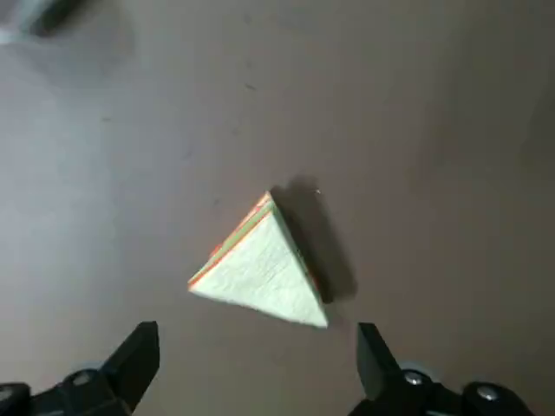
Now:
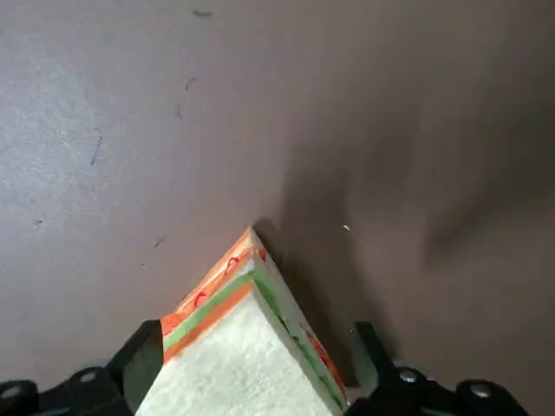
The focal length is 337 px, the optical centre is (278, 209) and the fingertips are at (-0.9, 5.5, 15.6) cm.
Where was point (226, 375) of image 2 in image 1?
[255, 264]
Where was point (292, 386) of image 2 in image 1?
[291, 272]
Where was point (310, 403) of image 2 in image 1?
[300, 285]
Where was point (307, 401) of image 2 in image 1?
[298, 283]
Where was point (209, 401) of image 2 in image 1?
[245, 283]
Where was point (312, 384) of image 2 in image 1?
[301, 271]
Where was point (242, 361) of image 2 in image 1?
[263, 255]
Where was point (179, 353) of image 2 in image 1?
[228, 253]
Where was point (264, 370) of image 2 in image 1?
[276, 260]
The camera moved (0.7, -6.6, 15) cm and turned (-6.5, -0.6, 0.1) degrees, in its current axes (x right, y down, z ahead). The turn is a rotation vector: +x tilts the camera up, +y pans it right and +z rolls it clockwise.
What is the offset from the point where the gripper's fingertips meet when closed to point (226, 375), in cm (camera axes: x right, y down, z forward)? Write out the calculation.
Same point in image 1: (255, 264)
Lens distortion: small
Without the rotation = (255, 264) rotated by (6.5, 0.6, -0.1) degrees = (259, 225)
Parallax in y = 225 − 375 = -150 px
Pixels from centre = 225 − 209 = 16 px
Depth = (focal length × move down − pixels from centre × move ahead) ÷ parallax = (337 × (-6.6) − 16 × 15) ÷ (-150) = (-2224.2 − 240) ÷ (-150) = -2464.2 ÷ (-150) = 16.4 cm
Right of the camera = (x − centre x) × depth ÷ focal length = (226 − 278) × 16.4 ÷ 337 = -2.5 cm
Down from the camera = (y − centre y) × depth ÷ focal length = (375 − 209) × 16.4 ÷ 337 = 8.1 cm
From the fingertips = (right, down, depth) − fingertips = (-2.5, 8.1, 16.4) − (-0.9, 5.5, 15.6) = (-1.6, 2.6, 0.8) cm
Would the fingertips close on that exact spot? no
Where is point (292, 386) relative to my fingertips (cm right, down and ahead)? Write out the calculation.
Same point in image 1: (291, 272)
Lens distortion: small
Without the rotation = (291, 272) rotated by (6.5, 0.6, -0.1) degrees = (294, 233)
Parallax in y = 233 − 386 = -153 px
Pixels from centre = 233 − 209 = 24 px
Depth = (focal length × move down − pixels from centre × move ahead) ÷ parallax = (337 × (-6.6) − 24 × 15) ÷ (-153) = (-2224.2 − 360) ÷ (-153) = -2584.2 ÷ (-153) = 16.9 cm
Right of the camera = (x − centre x) × depth ÷ focal length = (292 − 278) × 16.9 ÷ 337 = 0.7 cm
Down from the camera = (y − centre y) × depth ÷ focal length = (386 − 209) × 16.9 ÷ 337 = 8.9 cm
From the fingertips = (right, down, depth) − fingertips = (0.7, 8.9, 16.9) − (-0.9, 5.5, 15.6) = (1.6, 3.4, 1.3) cm
Would the fingertips close on that exact spot? no
